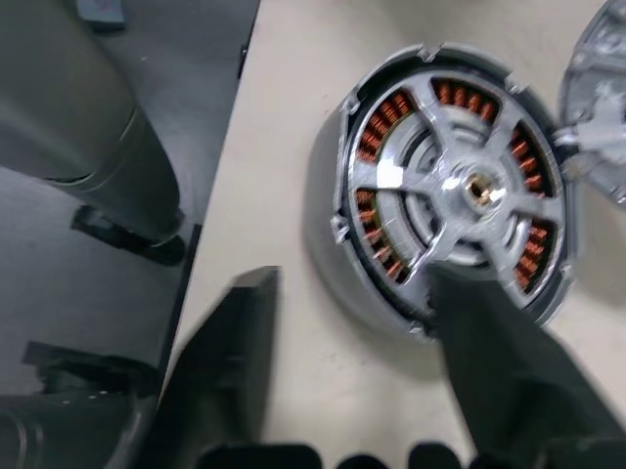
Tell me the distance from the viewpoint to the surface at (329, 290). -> ~0.130 m
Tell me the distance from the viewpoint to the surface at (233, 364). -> ~0.071 m
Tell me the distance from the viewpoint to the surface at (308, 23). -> ~0.142 m
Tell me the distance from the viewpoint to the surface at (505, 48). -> ~0.175 m
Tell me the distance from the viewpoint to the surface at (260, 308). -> ~0.088 m
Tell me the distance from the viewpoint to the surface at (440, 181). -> ~0.121 m
